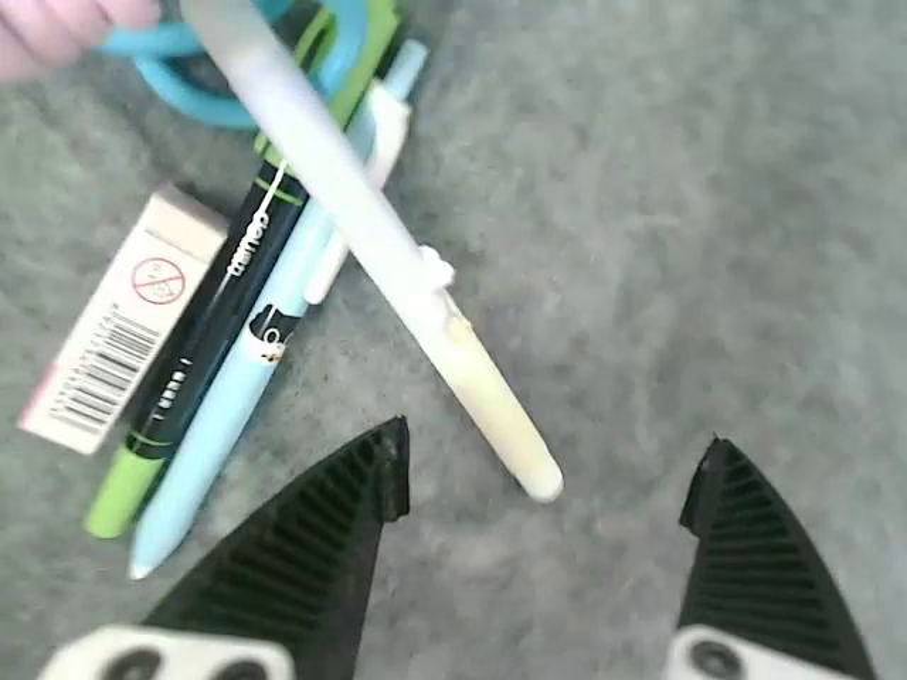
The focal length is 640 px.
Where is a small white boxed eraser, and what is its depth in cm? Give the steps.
Pixel: (121, 319)
Endpoints: (54, 441), (197, 203)
Span in pixels = sqrt((197 - 54)^2 + (441 - 203)^2) = 278 px
Actual span: about 5.8 cm
Distance = focal length * actual span / span in pixels = 640 * 5.8 / 278 = 13.4 cm
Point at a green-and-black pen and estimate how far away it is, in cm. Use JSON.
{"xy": [214, 356], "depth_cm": 14.4}
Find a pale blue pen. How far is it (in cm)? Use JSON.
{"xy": [248, 404], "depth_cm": 14.9}
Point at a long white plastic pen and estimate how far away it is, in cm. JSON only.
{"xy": [370, 241], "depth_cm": 13.1}
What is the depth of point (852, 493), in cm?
20.3
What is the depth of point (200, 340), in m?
0.141
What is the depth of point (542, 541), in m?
0.187
